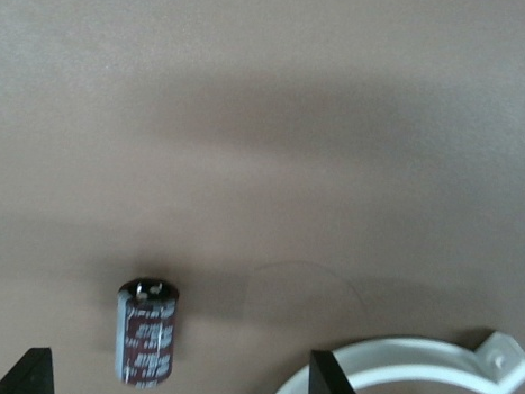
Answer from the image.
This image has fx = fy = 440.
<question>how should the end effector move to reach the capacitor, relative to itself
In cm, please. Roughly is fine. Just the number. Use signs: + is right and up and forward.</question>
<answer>-2, +1, +5</answer>
